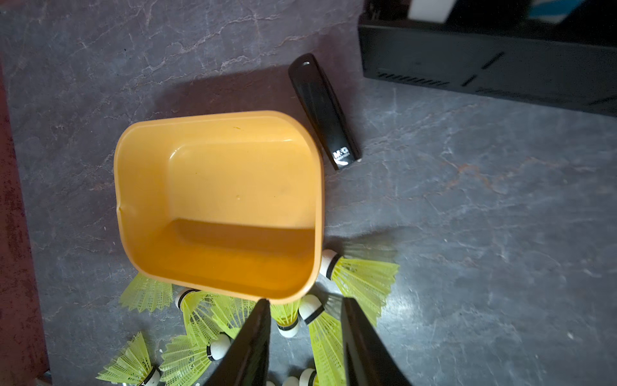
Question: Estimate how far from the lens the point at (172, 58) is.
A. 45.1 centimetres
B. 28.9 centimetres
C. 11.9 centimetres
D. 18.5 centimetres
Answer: B

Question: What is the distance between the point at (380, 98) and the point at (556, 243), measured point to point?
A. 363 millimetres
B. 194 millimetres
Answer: B

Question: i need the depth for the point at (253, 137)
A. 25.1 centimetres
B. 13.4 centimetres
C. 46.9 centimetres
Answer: A

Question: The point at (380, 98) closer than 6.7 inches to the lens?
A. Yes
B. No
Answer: B

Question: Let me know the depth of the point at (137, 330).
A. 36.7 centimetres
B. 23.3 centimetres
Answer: A

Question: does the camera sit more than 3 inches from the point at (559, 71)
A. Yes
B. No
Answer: A

